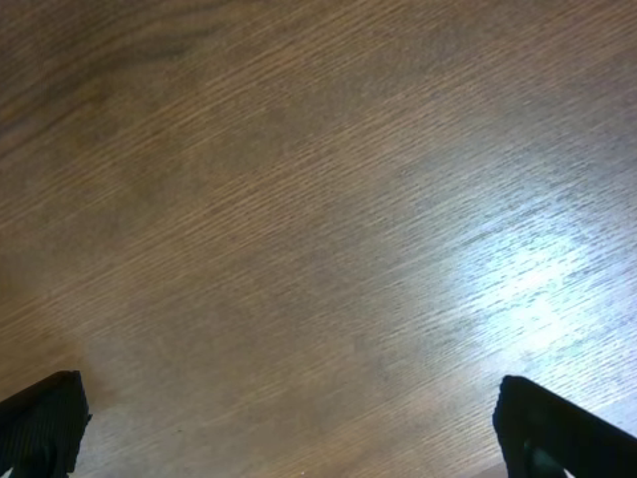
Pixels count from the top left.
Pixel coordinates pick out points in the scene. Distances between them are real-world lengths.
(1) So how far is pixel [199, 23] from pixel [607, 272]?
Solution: 0.25 m
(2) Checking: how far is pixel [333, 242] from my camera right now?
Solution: 0.23 m
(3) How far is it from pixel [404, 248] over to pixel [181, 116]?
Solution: 0.13 m
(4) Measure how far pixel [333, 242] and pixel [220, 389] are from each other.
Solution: 0.11 m
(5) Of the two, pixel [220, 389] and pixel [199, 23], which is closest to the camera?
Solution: pixel [199, 23]
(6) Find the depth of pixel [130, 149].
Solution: 0.21 m
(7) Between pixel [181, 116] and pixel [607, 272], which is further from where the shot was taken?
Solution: pixel [607, 272]
